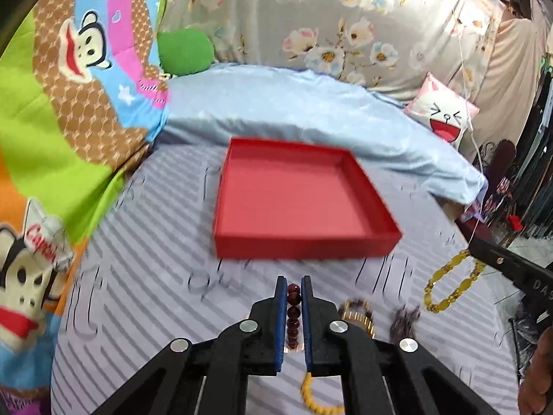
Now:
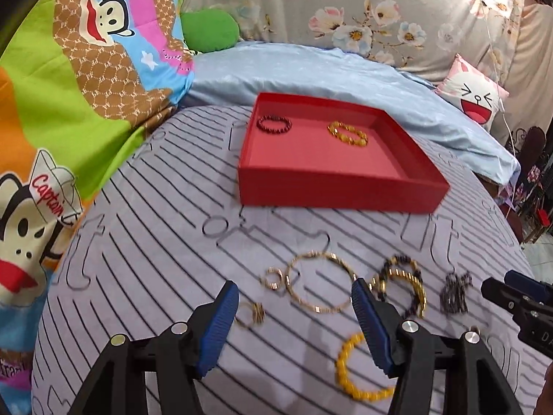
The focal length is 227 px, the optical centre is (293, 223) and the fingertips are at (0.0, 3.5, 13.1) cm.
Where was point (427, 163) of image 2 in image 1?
[384, 212]
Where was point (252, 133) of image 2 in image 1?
[225, 188]
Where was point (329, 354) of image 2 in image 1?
[295, 383]
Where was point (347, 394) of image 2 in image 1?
[312, 409]
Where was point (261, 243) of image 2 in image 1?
[237, 297]
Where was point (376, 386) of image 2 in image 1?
[337, 403]
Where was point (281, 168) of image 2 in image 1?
[251, 234]
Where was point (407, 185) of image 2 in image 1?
[363, 241]
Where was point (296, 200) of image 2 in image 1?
[265, 255]
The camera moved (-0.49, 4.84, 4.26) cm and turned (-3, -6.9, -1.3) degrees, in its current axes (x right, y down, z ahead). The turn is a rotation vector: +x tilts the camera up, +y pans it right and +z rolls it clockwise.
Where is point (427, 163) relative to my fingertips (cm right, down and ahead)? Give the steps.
In image 1: (384, 212)
Lens distortion: too large to triangulate
Estimated depth ≈ 26.3 cm
Right of the camera ≈ 18.3 cm
Down from the camera ≈ -8.2 cm
Offset = (right, down, depth) − fingertips = (18.3, -8.2, 26.3) − (0.0, 3.5, 13.1) = (18.3, -11.7, 13.2) cm
Between the fingers? no
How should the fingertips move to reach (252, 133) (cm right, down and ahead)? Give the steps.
In image 1: (225, 188)
Lens distortion: too large to triangulate
Estimated depth ≈ 30.9 cm
Right of the camera ≈ -6.0 cm
Down from the camera ≈ -13.2 cm
Offset = (right, down, depth) − fingertips = (-6.0, -13.2, 30.9) − (0.0, 3.5, 13.1) = (-6.0, -16.7, 17.8) cm
Between the fingers? no
